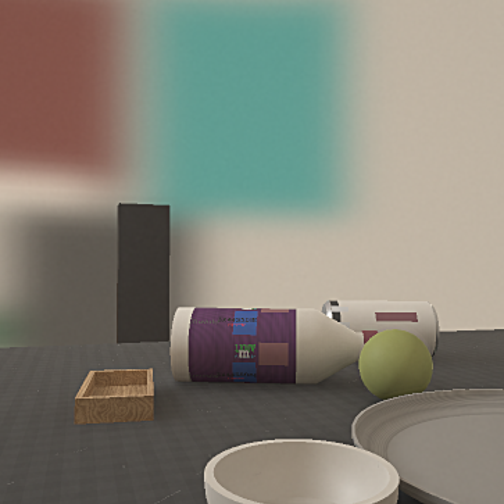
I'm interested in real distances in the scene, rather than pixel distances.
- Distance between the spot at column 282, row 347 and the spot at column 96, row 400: 0.16 m
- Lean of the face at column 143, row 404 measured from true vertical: 0 degrees
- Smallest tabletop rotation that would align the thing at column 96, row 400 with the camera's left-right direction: 80 degrees
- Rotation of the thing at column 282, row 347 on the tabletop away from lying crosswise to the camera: 4 degrees
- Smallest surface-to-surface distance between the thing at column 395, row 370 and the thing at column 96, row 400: 0.16 m
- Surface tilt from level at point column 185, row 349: 89 degrees
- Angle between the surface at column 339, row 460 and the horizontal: 82 degrees
